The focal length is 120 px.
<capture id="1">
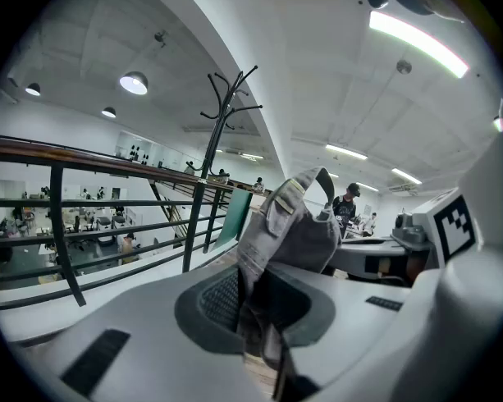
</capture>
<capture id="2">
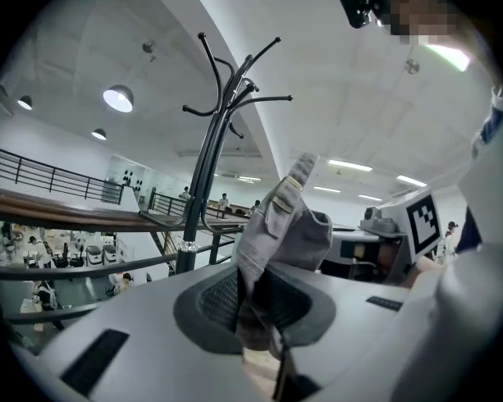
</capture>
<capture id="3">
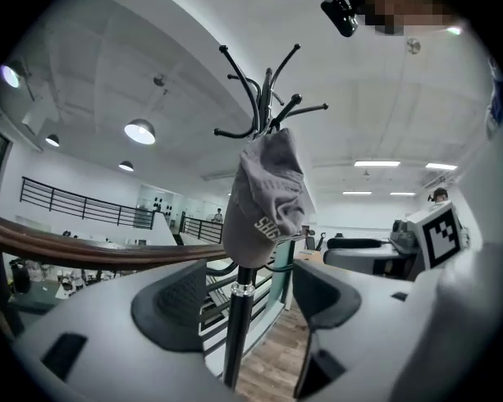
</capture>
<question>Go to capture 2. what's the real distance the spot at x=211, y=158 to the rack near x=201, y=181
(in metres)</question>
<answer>0.06</answer>
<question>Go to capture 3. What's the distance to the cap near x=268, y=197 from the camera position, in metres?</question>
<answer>0.12</answer>
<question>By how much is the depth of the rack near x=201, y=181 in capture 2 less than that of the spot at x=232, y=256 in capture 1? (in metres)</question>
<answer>1.49</answer>
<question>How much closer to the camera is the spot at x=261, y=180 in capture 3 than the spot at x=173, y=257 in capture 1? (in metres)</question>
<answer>0.88</answer>
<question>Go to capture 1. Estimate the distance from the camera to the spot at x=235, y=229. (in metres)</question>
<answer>2.00</answer>
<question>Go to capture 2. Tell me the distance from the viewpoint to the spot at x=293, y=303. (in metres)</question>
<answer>0.06</answer>
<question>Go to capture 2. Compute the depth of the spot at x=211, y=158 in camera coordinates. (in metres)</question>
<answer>0.30</answer>
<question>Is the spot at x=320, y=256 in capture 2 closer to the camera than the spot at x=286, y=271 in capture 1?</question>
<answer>no</answer>
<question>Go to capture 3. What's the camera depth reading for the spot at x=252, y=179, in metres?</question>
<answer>0.13</answer>
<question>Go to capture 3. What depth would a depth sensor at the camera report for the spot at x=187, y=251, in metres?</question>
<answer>0.47</answer>
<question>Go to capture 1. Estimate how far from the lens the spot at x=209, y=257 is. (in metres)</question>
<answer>1.43</answer>
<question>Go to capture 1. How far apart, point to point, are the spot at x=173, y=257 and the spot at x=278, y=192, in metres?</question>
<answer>1.30</answer>
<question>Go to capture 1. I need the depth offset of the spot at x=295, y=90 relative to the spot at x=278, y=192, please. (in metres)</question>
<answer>2.04</answer>
